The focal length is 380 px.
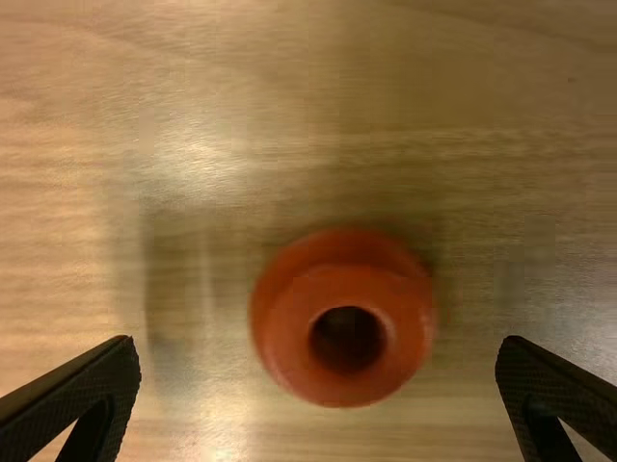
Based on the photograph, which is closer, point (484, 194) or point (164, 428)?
point (484, 194)

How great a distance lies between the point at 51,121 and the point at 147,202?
2.7 centimetres

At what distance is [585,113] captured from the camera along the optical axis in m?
0.087

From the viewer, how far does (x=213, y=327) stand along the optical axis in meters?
0.103

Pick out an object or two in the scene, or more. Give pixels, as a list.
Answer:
- orange ring [347, 287]

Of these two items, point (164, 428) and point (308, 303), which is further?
point (164, 428)

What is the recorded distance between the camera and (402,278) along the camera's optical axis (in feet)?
0.257

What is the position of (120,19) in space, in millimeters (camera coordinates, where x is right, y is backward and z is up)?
(-40, -78, 44)

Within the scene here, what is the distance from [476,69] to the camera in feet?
0.273

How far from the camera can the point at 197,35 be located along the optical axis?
80mm

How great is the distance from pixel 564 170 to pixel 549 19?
0.034 metres

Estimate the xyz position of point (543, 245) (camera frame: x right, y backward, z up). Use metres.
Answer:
(0.060, -0.097, -0.004)

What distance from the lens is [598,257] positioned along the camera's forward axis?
0.099 metres

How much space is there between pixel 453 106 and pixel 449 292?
1.88 inches

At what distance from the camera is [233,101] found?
0.084m

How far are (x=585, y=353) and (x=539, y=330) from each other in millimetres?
17

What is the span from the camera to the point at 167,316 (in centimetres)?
10.1
